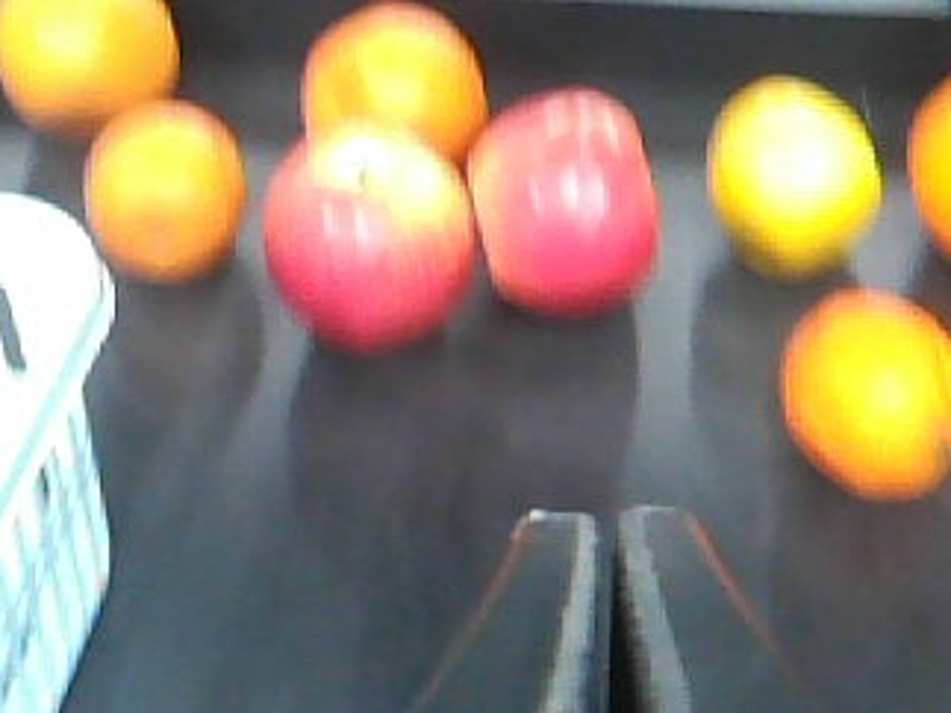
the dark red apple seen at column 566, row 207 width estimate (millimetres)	79
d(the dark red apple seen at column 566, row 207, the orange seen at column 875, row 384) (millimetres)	153
